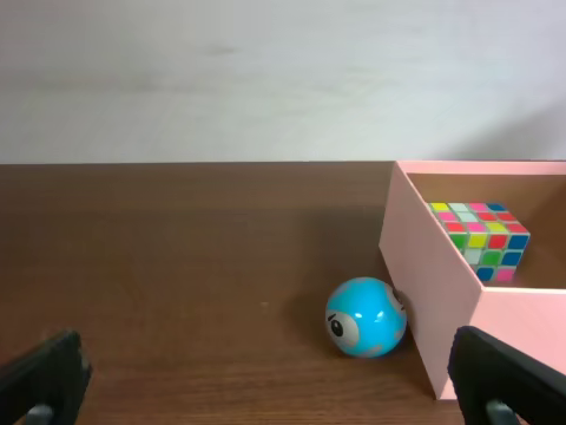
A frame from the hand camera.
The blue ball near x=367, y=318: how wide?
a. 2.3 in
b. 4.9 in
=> a
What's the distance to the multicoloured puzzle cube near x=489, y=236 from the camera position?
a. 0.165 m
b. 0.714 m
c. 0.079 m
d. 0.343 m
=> d
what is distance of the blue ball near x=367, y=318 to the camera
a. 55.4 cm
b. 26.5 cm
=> b
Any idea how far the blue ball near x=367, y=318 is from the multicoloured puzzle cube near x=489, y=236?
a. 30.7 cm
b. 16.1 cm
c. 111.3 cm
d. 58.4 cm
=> b
